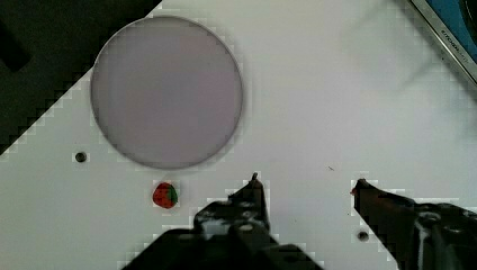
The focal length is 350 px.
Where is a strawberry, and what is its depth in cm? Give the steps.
Pixel: (165, 195)
Edges: (152, 195), (177, 195)
Size in the image = 177 − 152 = 25 px
Real size ≈ 3.8 cm
Distance = focal length × real size / size in the image = 350 × 3.8 / 25 = 53.2 cm
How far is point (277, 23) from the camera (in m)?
0.55
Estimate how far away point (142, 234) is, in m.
0.55
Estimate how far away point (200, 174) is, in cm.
54.7
